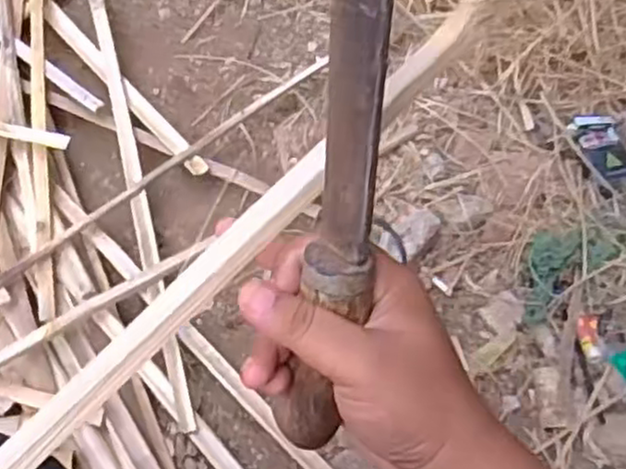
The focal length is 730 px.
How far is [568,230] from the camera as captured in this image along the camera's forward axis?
3.203 feet

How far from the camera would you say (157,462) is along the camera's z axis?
0.766m

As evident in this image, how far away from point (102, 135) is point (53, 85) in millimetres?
99

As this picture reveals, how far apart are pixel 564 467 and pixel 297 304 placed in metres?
0.621

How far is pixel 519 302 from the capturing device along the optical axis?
3.134 ft

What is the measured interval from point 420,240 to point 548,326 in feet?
0.615

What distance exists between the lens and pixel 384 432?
12.43 inches

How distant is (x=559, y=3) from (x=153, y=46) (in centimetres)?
59.5

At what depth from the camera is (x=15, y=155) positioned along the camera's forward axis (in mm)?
925

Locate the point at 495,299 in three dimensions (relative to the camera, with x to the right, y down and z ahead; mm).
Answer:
(229, 85, 972)

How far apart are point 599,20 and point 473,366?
20.44 inches

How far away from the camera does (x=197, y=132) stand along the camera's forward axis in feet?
3.504

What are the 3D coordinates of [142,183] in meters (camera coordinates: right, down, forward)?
(-0.225, -0.066, 0.937)

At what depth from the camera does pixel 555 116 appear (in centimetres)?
107.3

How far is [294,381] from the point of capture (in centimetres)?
35.8

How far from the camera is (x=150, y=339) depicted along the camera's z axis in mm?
315

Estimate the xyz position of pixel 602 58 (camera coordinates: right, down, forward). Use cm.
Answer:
(39.9, -24.5, 109.0)

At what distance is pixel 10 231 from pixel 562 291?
694 mm
